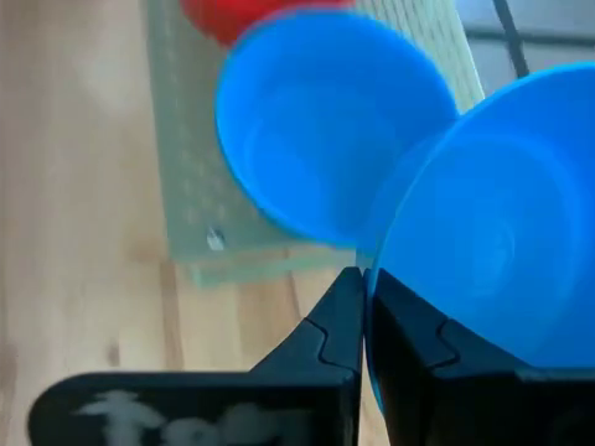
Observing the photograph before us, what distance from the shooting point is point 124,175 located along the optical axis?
35.0 cm

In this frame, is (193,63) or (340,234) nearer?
(340,234)

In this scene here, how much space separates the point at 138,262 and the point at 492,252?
0.28 m

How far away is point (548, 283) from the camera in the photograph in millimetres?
146

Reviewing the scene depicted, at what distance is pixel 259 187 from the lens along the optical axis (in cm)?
18.3

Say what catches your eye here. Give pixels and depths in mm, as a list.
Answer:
- standing blue bowl (330, 125): 206 mm

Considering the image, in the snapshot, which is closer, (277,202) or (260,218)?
(277,202)

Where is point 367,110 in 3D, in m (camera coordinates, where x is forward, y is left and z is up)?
(0.208, -0.037, 0.059)

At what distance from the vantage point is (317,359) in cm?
6.1

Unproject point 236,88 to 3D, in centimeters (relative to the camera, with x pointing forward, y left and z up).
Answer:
(17.0, 2.5, 5.6)

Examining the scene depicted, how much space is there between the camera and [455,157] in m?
0.12

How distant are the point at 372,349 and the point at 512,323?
0.08 metres

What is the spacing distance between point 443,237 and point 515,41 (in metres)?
2.02

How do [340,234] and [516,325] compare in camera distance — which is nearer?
[516,325]

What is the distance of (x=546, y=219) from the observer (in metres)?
0.14

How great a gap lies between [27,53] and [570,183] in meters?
0.42

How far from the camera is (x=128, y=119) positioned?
0.36 meters

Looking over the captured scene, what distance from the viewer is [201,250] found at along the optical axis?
21.1 centimetres
